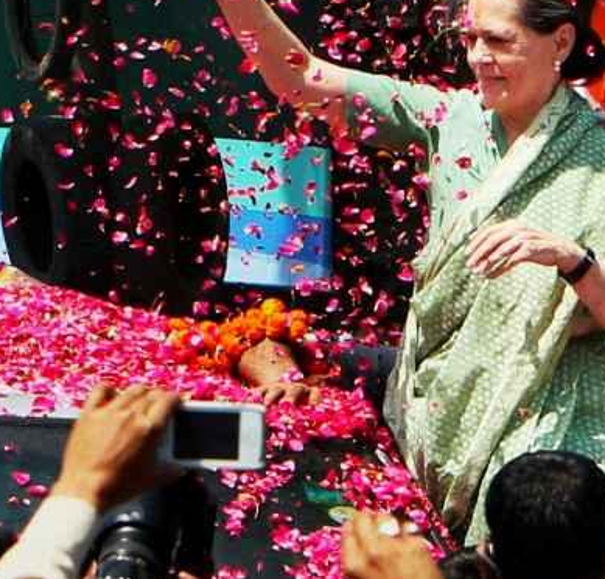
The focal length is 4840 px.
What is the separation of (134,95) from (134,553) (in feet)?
51.5

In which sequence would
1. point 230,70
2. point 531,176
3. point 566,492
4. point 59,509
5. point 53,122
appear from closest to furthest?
point 59,509
point 566,492
point 531,176
point 53,122
point 230,70

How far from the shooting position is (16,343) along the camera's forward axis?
1037 cm

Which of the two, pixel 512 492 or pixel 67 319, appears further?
pixel 67 319

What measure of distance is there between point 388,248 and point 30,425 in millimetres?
17735

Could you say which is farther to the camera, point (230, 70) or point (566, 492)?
point (230, 70)

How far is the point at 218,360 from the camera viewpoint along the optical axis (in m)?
10.5

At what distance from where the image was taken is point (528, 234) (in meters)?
8.50

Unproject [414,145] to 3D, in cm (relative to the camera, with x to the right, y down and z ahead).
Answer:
(23, -30, 997)

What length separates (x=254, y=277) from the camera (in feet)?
76.4

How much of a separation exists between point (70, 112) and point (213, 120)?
11.6 feet

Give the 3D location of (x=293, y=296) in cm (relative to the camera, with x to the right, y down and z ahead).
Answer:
(-4, 3, 2197)

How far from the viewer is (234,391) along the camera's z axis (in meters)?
9.72

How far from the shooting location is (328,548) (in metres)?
8.84

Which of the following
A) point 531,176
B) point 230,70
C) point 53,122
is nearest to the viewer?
point 531,176

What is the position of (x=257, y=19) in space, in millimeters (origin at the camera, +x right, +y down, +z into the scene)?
(-92, -548, 9840)

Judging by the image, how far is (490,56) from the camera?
9.38m

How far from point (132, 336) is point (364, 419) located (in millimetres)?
799

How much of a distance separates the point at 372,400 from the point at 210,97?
13.0 m

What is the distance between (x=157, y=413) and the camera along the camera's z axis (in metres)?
5.98

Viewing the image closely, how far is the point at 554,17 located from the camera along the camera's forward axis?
368 inches

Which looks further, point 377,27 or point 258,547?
point 377,27

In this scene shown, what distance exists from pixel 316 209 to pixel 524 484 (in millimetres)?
14671
